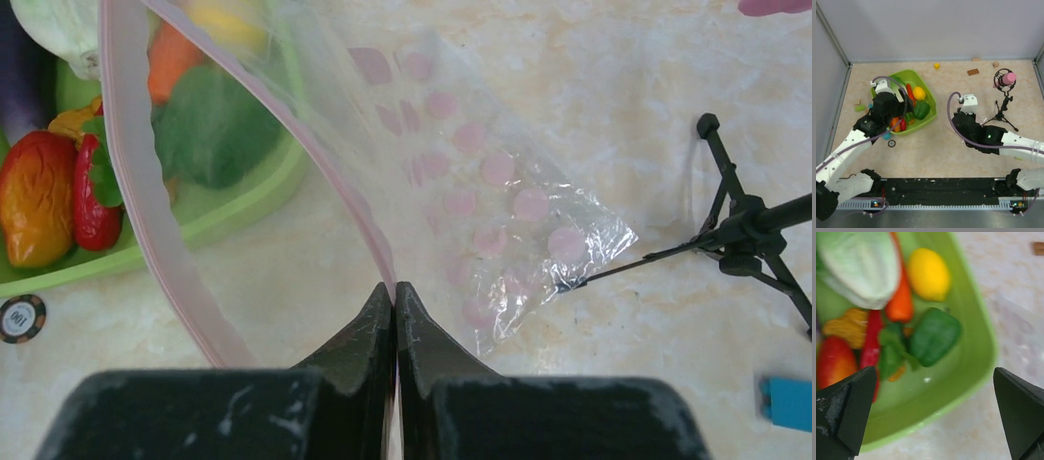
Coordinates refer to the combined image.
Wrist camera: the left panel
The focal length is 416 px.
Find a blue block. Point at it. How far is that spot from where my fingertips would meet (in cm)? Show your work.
Where the fingertips would meet: at (395, 290), depth ~ 14.9 cm
Blue block: at (787, 401), depth ~ 28.1 cm
Ahead = object depth - fingertip depth = 28.1 - 14.9 = 13.2 cm
Right of the fingertips ~ 26.5 cm
Down from the fingertips ~ 9.5 cm
Total distance = sqrt(ahead**2 + right**2 + down**2) = sqrt(13.2**2 + 26.5**2 + 9.5**2) = 31.1 cm
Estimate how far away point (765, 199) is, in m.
0.333
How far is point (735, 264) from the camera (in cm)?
26.3
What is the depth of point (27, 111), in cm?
34.9
